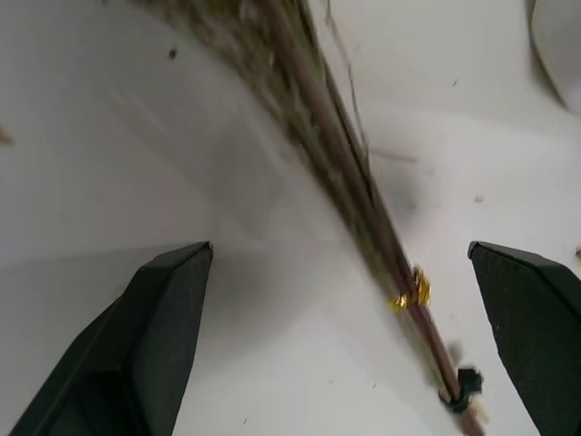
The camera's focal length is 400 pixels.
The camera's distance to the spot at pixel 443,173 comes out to 5 in.
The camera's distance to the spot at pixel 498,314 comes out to 4 in.
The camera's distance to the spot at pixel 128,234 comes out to 4 in.
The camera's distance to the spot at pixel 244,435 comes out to 5 in.
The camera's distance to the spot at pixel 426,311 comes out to 5 in.
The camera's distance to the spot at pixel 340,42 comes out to 4 in.
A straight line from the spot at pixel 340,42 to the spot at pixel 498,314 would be 3 in long.
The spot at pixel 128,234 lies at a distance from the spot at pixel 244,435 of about 3 in.
